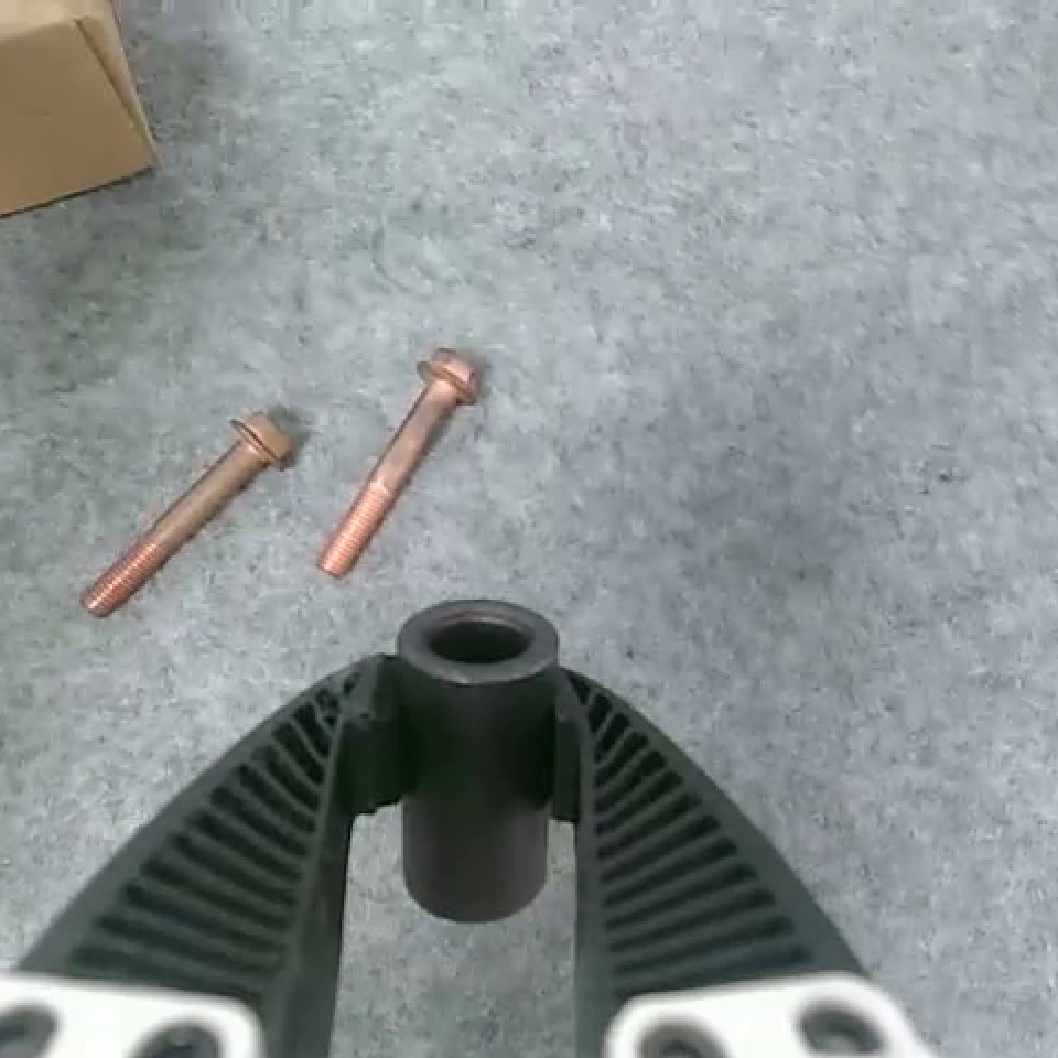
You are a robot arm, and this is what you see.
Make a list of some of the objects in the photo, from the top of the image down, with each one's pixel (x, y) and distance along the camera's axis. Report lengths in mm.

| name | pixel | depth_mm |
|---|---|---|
| copper bolt | [450, 380] | 294 |
| copper bolt | [261, 444] | 287 |
| black plastic part | [236, 889] | 85 |

